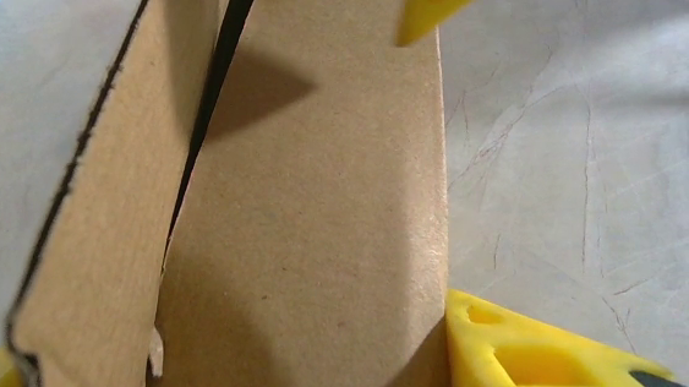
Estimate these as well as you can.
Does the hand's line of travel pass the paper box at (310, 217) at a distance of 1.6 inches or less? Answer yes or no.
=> Yes.
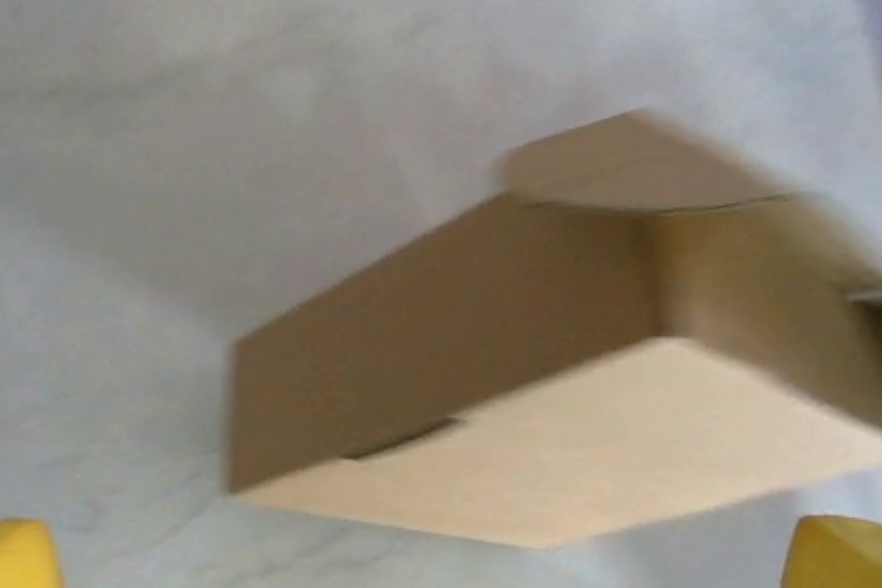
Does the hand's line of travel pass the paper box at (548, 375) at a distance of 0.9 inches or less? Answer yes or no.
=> No.
